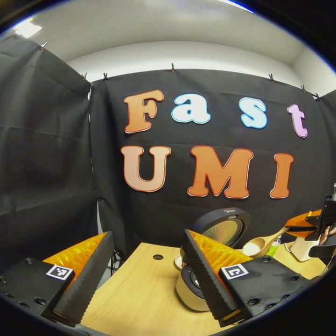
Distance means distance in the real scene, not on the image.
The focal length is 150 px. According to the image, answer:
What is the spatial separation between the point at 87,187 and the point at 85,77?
104.5cm

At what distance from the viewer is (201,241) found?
0.407ft

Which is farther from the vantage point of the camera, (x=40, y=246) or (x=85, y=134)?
(x=85, y=134)

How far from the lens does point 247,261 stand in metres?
0.075

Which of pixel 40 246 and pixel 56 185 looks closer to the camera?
pixel 40 246

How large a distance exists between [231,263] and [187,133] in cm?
85.6

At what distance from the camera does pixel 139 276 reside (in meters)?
0.496

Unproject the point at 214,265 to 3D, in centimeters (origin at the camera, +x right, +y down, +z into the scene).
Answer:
(3.7, 7.8, 8.1)

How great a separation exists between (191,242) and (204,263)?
0.130 feet

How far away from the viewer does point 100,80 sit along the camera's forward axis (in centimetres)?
97.1

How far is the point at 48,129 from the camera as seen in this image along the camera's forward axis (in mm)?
573

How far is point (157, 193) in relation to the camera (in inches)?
36.12

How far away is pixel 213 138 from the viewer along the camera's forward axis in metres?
0.845

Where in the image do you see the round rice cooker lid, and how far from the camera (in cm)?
(225, 226), 43.0 cm

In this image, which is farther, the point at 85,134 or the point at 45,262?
the point at 85,134

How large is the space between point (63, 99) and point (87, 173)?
0.604 metres

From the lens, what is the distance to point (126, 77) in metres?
0.941

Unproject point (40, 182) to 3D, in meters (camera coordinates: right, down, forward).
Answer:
(-0.594, 0.079, 0.513)
